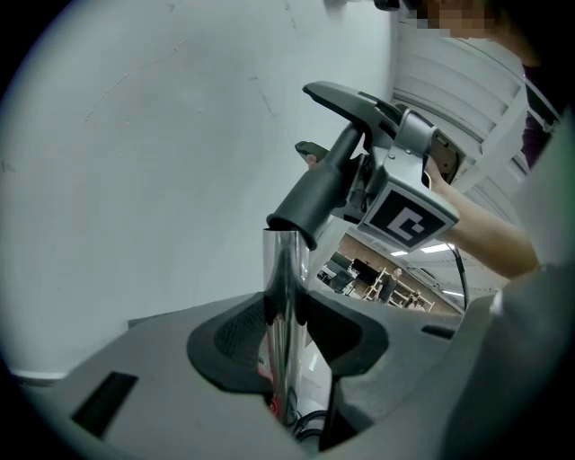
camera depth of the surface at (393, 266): 4622 mm
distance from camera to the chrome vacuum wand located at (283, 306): 83 mm
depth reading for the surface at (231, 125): 175 mm
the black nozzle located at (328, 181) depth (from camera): 97 mm
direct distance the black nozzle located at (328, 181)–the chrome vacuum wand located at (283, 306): 96 mm
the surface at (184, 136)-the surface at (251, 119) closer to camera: The surface at (184, 136)
